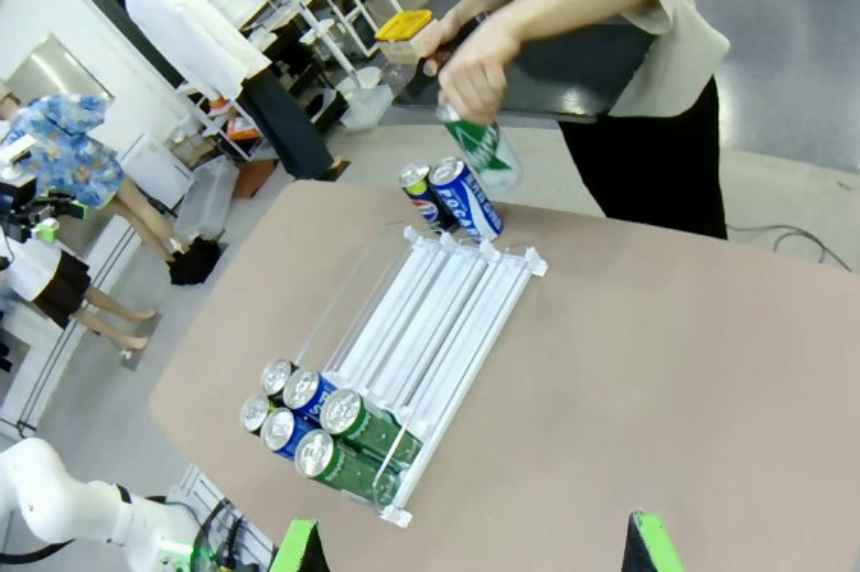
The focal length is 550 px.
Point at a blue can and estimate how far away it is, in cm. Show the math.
Position in the image: (454, 181)
Edges: (451, 212), (482, 189)
Size in the image = √((482 − 451)² + (212 − 189)²) = 39 px
Real size ≈ 5.2 cm
Depth = focal length × real size ÷ size in the image = 550 × 5.2 ÷ 39 = 73.3 cm
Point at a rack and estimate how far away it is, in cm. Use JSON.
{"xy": [411, 326], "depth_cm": 76.7}
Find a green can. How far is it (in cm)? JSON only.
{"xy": [323, 458], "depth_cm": 54.6}
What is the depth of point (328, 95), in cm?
303.2
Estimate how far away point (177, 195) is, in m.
3.52
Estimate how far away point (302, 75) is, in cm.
276.1
